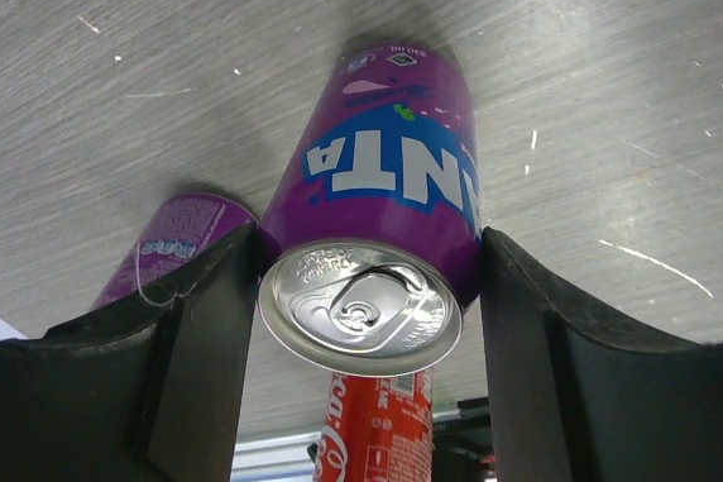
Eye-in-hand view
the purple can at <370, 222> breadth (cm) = 5.7
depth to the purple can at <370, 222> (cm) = 11.7
